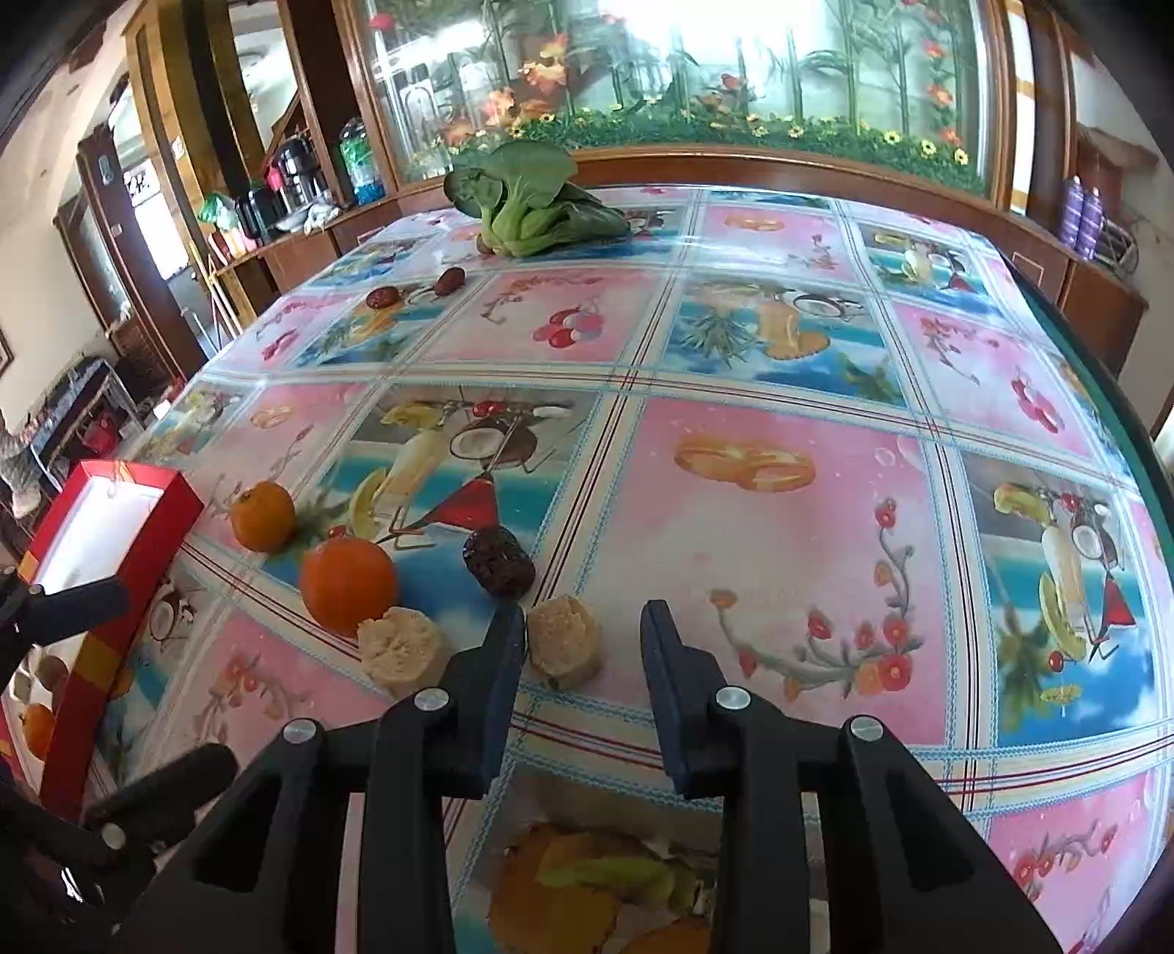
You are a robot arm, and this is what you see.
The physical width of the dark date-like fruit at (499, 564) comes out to 1.7 centimeters.
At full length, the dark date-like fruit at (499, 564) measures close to 2.5 centimeters.
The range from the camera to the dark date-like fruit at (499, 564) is 13.1 centimeters.
